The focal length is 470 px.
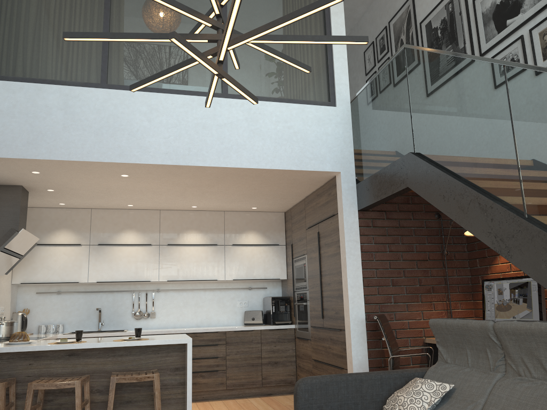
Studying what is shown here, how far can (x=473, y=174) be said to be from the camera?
3103 mm

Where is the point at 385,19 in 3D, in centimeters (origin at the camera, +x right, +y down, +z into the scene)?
(161, -266, 679)

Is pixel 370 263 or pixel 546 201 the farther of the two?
pixel 370 263

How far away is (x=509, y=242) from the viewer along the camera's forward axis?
2.72 meters

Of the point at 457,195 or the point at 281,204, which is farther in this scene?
the point at 281,204

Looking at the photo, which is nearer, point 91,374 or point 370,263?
point 91,374

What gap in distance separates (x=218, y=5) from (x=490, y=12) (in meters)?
3.84

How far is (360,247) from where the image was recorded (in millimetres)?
4653

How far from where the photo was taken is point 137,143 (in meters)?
4.32

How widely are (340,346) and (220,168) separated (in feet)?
6.90

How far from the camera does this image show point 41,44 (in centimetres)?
434

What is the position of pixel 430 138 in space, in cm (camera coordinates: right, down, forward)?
(119, -51, 359)

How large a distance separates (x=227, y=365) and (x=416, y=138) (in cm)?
368

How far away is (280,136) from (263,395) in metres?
3.31

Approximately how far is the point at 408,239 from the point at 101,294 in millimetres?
3972

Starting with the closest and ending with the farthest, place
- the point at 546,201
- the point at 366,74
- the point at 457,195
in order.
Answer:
the point at 546,201 → the point at 457,195 → the point at 366,74

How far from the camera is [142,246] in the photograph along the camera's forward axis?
20.2ft

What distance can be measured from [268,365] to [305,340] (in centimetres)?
68

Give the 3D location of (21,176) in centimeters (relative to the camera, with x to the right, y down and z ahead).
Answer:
(-244, -28, 457)

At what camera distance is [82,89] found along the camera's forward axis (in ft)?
14.1

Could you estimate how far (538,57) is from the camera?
4061mm

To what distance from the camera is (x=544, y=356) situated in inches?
90.9

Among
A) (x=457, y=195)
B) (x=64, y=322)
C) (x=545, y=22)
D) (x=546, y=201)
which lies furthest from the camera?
(x=64, y=322)
